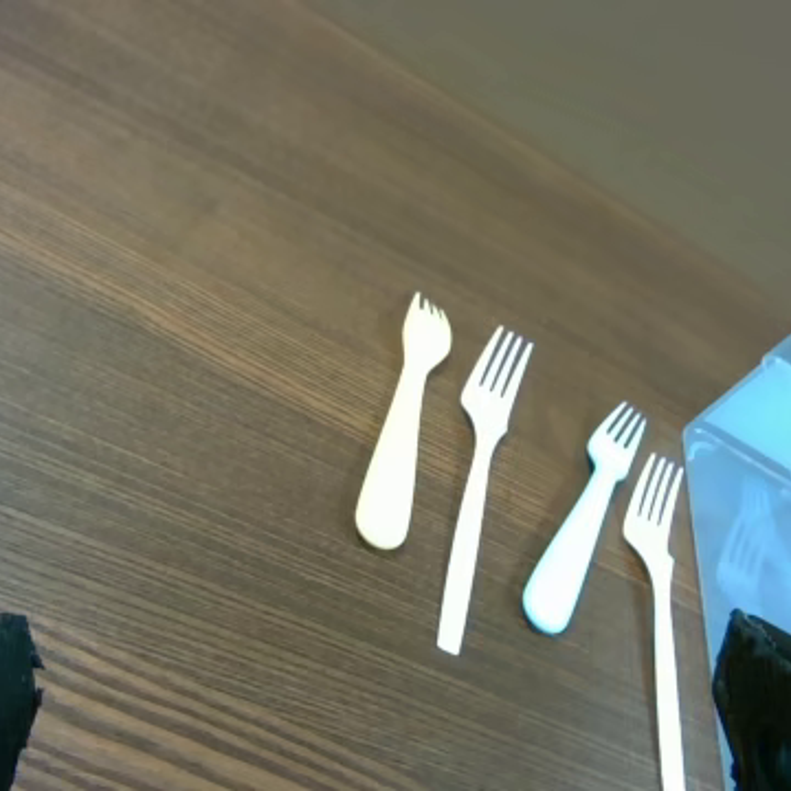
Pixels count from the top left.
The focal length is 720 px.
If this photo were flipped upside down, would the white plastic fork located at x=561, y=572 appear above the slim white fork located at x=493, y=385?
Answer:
yes
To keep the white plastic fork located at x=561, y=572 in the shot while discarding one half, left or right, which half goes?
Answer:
left
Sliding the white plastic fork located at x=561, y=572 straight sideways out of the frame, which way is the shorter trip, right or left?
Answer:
right
